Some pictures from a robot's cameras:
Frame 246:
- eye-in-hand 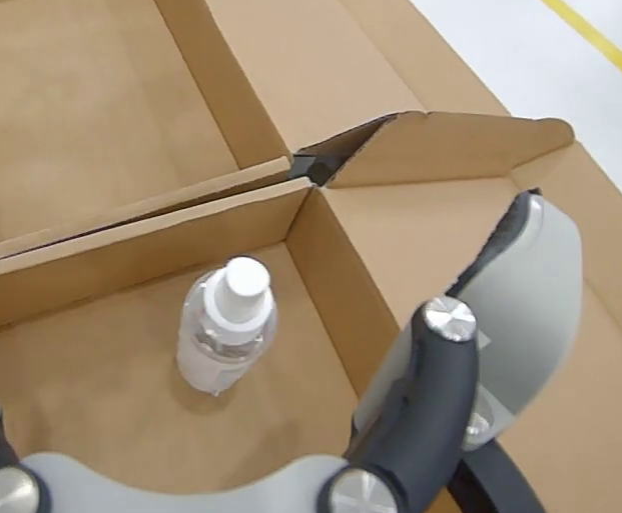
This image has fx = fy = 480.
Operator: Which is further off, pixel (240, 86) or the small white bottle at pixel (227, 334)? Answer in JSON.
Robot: {"answer": "pixel (240, 86)"}
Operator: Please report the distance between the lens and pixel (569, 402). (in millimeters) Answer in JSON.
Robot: {"answer_mm": 299}
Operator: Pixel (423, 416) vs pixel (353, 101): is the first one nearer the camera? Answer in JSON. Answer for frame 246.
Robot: {"answer": true}
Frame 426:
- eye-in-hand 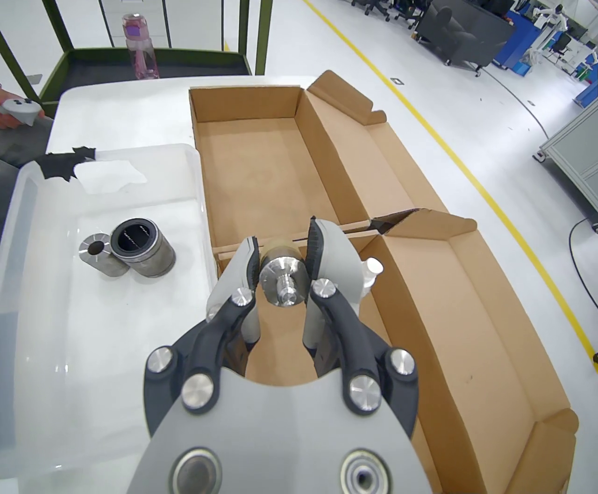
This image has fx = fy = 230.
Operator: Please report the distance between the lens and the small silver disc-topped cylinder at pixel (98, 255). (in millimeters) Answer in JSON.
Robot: {"answer_mm": 248}
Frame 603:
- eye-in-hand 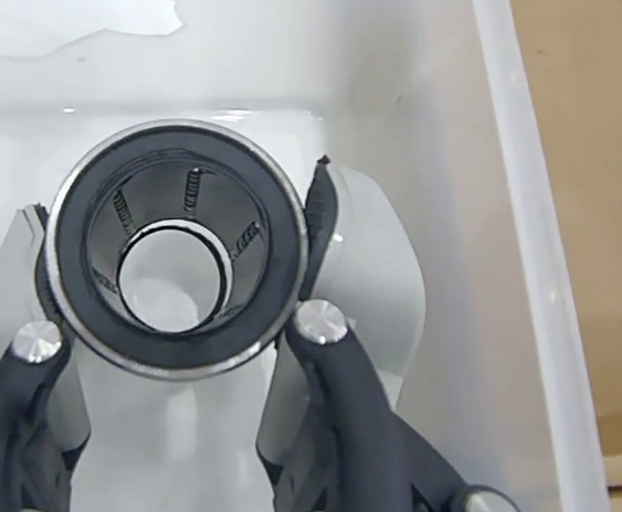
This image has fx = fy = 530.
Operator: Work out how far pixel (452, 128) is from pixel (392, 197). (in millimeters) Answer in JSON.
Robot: {"answer_mm": 38}
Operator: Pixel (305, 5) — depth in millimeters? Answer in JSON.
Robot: {"answer_mm": 158}
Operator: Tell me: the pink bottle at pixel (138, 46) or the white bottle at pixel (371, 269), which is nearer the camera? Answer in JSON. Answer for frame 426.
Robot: {"answer": "white bottle"}
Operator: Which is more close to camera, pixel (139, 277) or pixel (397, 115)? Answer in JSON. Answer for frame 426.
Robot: {"answer": "pixel (139, 277)"}
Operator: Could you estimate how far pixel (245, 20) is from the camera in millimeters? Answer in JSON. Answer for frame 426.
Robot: {"answer_mm": 790}
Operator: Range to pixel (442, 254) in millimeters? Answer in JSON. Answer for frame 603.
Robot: {"answer_mm": 142}
